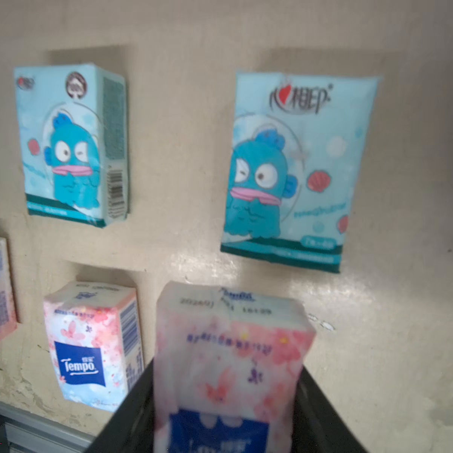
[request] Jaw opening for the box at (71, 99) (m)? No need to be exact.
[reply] 0.05
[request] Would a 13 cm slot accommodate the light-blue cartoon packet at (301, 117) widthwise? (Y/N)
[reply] Y
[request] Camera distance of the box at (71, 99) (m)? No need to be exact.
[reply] 0.12
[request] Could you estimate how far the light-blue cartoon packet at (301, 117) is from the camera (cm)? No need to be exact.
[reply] 10
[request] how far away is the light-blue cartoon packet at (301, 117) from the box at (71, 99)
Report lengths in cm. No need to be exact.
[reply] 11
